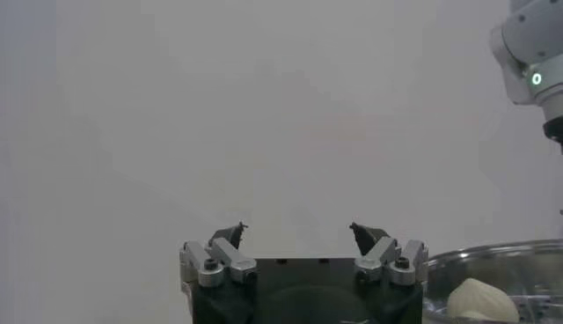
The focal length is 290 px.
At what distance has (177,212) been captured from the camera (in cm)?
59.4

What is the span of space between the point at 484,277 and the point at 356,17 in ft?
1.743

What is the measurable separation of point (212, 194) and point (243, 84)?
0.233 metres

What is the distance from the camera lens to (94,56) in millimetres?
567

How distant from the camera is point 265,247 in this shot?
0.604 meters

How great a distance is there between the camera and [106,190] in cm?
58.4

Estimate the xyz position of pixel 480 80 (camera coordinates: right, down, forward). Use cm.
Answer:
(42.4, -17.7, 61.4)

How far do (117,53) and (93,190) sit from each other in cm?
27.9

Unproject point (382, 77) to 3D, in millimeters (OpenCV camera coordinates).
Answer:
(208, -180, 604)

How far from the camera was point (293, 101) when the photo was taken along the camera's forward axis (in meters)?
0.599

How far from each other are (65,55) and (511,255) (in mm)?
842

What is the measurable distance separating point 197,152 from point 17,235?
394 millimetres

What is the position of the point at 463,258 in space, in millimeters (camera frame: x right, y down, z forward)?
(266, 140, 422)

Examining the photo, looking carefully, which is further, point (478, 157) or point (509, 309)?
point (478, 157)

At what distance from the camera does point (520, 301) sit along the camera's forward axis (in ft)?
1.299

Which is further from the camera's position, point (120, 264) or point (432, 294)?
point (120, 264)

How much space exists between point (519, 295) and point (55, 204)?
814mm

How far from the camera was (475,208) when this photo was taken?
0.624 metres

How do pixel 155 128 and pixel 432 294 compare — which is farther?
pixel 155 128

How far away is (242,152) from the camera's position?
59.6cm

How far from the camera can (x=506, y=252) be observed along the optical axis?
41.0 cm
